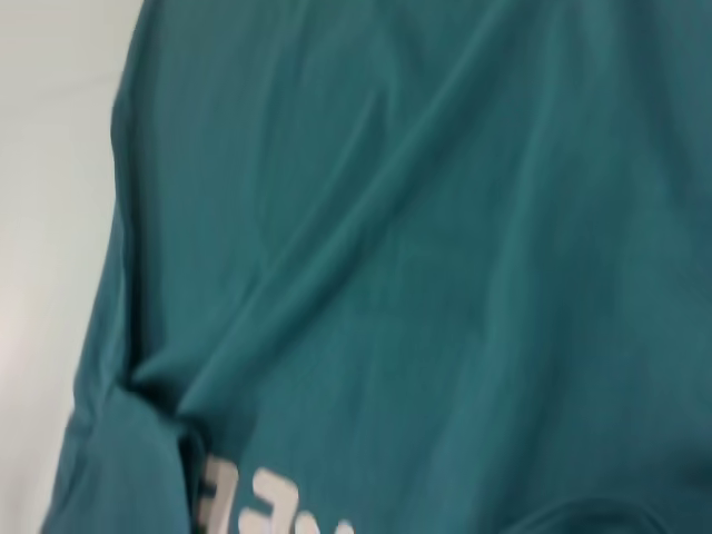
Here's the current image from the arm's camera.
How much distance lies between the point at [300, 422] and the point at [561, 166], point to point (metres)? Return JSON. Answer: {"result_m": 0.169}
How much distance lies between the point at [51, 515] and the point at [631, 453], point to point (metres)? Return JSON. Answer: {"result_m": 0.341}
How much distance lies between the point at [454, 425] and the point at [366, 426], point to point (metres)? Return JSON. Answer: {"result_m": 0.046}
